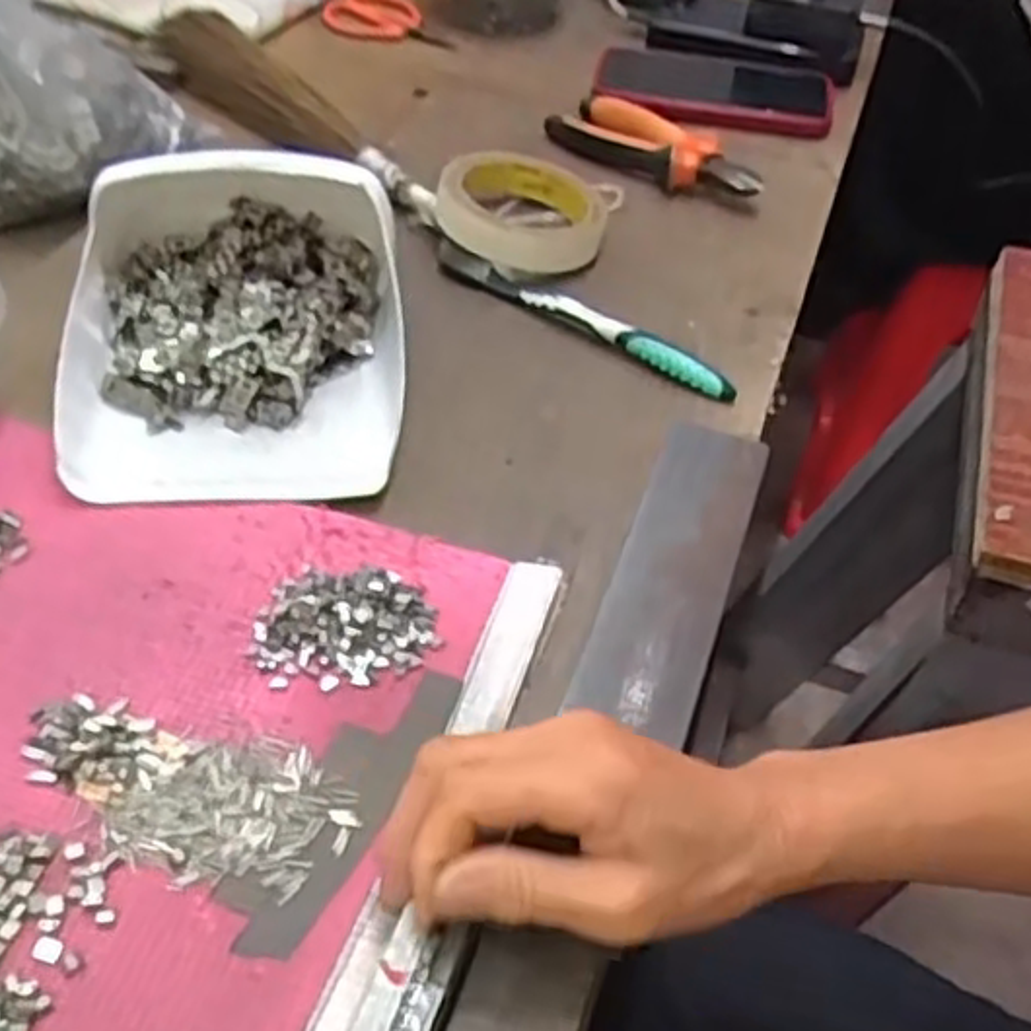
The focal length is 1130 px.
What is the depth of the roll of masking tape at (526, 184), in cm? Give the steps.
Edge pixels: (434, 211), (611, 211)
Physical size parallel to the image plane ≈ 10.3 cm
Apparent size = 611 − 434 = 177 px
Depth = focal length × physical size / apparent size = 1130 × 10.3 / 177 = 65.8 cm
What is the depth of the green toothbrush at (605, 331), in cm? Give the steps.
Edge pixels: (437, 251), (736, 393)
Physical size parallel to the image plane ≈ 17.7 cm
Apparent size = √((736 − 437)² + (393 − 251)²) = 331 px
Depth = focal length × physical size / apparent size = 1130 × 17.7 / 331 = 60.4 cm
